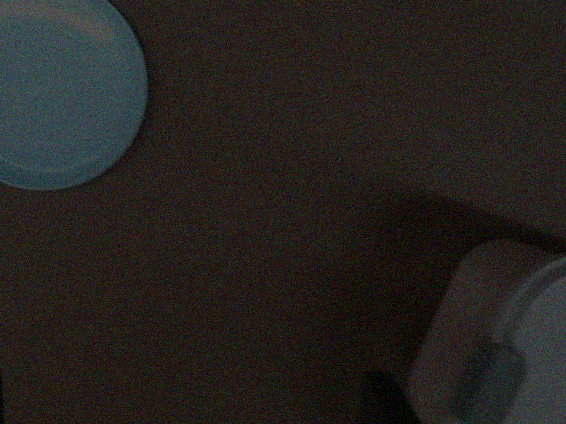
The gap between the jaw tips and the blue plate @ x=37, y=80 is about 421 mm.
